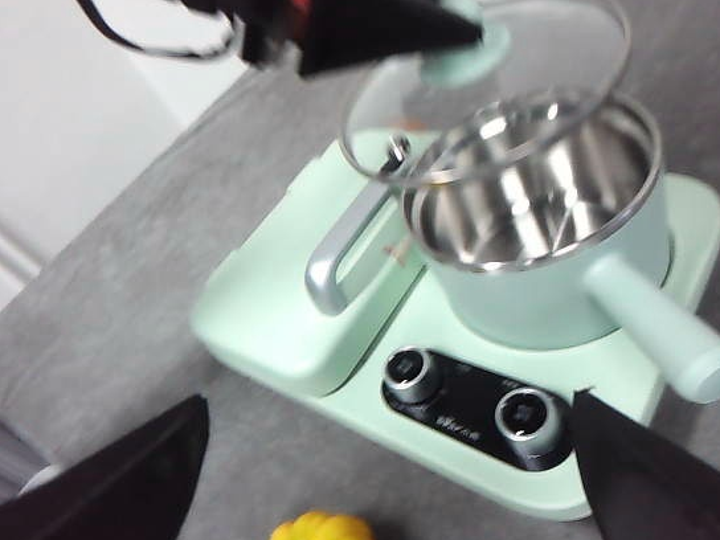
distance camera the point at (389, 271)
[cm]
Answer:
43.7 centimetres.
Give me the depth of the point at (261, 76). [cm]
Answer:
100.1 centimetres.
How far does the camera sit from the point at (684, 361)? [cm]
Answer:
25.7 centimetres.
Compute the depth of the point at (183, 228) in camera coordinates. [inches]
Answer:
30.5 inches.
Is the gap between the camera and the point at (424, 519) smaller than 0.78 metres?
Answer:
Yes.
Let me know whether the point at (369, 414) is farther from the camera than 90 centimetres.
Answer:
No.
